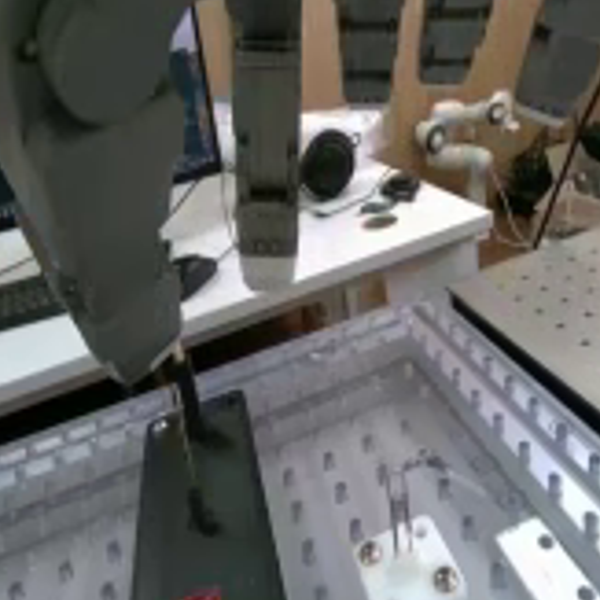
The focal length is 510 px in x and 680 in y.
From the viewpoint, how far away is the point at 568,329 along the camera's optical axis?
0.353m

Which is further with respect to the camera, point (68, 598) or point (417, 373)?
point (417, 373)

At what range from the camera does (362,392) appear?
1.148 ft

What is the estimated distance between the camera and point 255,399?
1.223ft

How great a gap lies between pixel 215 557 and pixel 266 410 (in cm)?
11.3

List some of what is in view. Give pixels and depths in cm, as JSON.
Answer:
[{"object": "small white plate", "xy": [414, 598], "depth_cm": 21.0}, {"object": "paper clip", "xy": [403, 509], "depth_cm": 25.7}, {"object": "long black strip", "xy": [200, 524], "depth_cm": 27.2}]

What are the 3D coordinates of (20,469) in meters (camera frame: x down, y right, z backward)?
(0.089, -0.195, -0.369)

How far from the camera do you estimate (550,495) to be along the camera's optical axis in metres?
0.243

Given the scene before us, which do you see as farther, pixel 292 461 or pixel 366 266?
pixel 366 266

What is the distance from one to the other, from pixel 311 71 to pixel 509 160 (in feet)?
4.353

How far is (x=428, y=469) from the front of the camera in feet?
0.904

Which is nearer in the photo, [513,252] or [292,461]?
[292,461]

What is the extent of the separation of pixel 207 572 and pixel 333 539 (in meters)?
0.061

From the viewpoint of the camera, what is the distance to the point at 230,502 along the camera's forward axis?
0.282 m

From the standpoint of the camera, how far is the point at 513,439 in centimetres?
27.8

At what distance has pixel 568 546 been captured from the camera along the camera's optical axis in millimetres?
219

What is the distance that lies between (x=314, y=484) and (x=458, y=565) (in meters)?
0.089

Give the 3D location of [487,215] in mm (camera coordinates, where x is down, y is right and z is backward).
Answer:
(-100, 293, -765)
